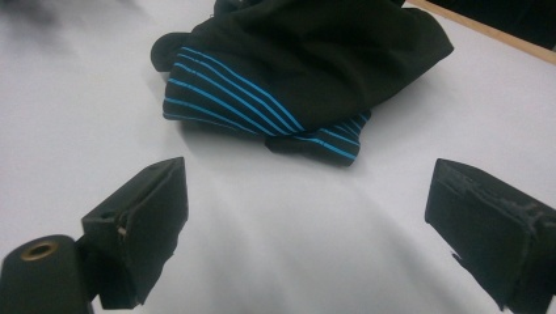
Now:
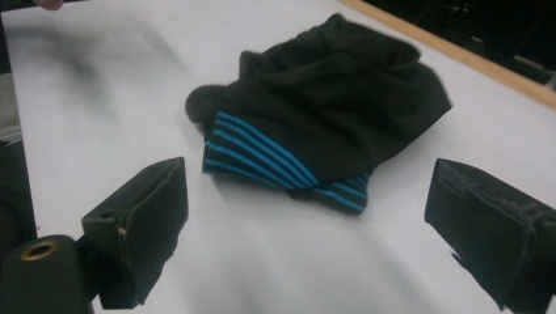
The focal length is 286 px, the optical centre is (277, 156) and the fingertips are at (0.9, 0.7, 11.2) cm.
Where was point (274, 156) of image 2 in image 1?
[249, 96]
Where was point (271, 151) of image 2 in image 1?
[245, 90]
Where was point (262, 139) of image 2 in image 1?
[234, 76]
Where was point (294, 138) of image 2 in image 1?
[272, 76]
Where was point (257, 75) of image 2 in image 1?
[231, 13]
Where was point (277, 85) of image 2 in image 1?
[252, 20]
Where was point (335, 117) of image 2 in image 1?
[319, 51]
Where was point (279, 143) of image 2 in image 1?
[254, 82]
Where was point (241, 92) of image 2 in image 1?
[210, 27]
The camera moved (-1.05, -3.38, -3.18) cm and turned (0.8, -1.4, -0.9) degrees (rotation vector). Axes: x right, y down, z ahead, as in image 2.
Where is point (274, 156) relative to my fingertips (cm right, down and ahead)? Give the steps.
In image 1: (249, 96)
Lens distortion: small
Corrected for the turn = (249, 96) rotated by (-0.8, 1.4, 0.9) degrees = (257, 100)
Parallax in y = 100 − 156 = -56 px
Pixels from centre = 100 − 156 = -56 px
Depth = (focal length × move down − pixels from centre × move ahead) / parallax = (286 × (-3.38) − (-56) × (-3.18)) / (-56) = (-966.68 − 178.08) / (-56) = -1144.76 / (-56) = 20.4 cm
Right of the camera = (x − centre x) × depth / focal length = (274 − 277) × 20.4 / 286 = -0.2 cm
Down from the camera = (y − centre y) × depth / focal length = (156 − 156) × 20.4 / 286 = 0.0 cm
From the fingertips = (right, down, depth) − fingertips = (-0.2, 0.0, 20.4) − (0.9, 0.7, 11.2) = (-1.1, -0.7, 9.2) cm
Between the fingers? no
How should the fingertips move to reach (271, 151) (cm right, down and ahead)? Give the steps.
In image 1: (245, 90)
Lens distortion: small
Corrected for the turn = (245, 90) rotated by (-0.8, 1.4, 0.9) degrees = (253, 94)
Parallax in y = 94 − 151 = -57 px
Pixels from centre = 94 − 156 = -62 px
Depth = (focal length × move down − pixels from centre × move ahead) / parallax = (286 × (-3.38) − (-62) × (-3.18)) / (-57) = (-966.68 − 197.16) / (-57) = -1163.84 / (-57) = 20.4 cm
Right of the camera = (x − centre x) × depth / focal length = (271 − 277) × 20.4 / 286 = -0.4 cm
Down from the camera = (y − centre y) × depth / focal length = (151 − 156) × 20.4 / 286 = -0.4 cm
From the fingertips = (right, down, depth) − fingertips = (-0.4, -0.4, 20.4) − (0.9, 0.7, 11.2) = (-1.3, -1.1, 9.2) cm
Between the fingers? no
